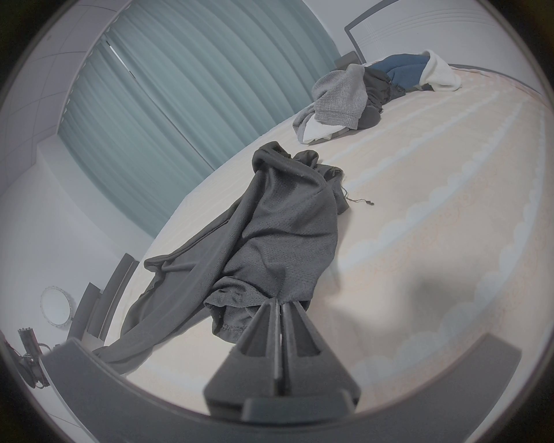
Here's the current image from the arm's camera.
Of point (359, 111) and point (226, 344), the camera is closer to point (226, 344).
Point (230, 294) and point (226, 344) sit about 4.8 cm from each other.
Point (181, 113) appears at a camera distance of 107.8 cm.
